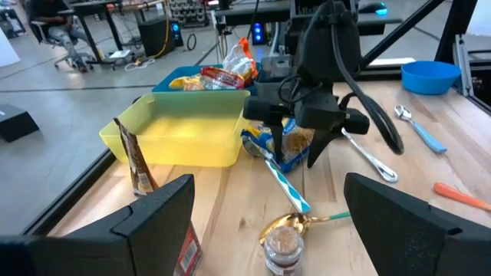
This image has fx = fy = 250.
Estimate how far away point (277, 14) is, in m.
1.058
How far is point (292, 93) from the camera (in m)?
0.345
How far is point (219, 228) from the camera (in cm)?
33.2
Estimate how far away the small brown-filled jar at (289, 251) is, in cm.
24.3
